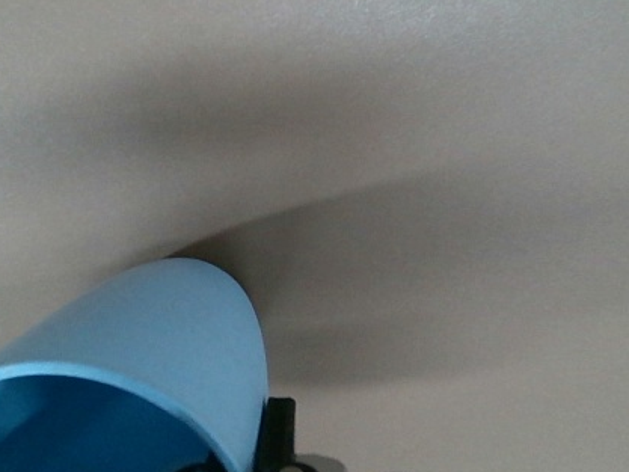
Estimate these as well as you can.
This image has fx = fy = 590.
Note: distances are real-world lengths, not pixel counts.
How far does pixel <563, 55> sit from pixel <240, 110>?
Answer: 10.4 centimeters.
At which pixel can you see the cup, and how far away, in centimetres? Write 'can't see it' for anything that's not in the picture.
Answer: <98, 442>, 18.1 centimeters
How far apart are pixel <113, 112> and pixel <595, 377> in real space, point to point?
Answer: 19.7 centimeters.
